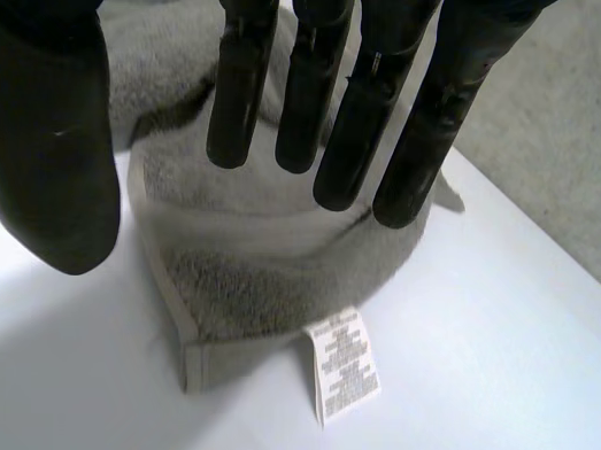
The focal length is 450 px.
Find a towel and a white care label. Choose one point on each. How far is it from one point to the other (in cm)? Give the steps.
Towel: at (253, 264), depth ~ 21.4 cm
White care label: at (347, 382), depth ~ 21.0 cm
Difference in the image plane ~ 7.0 cm
Depth difference = 21.4 - 21.0 = 0.4 cm
Distance = sqrt(difference in the image plane**2 + depth difference**2) = sqrt(7.0**2 + 0.4**2) = 7.0 cm
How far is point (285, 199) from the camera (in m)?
0.266
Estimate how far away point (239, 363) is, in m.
0.185
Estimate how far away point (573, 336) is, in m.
0.398
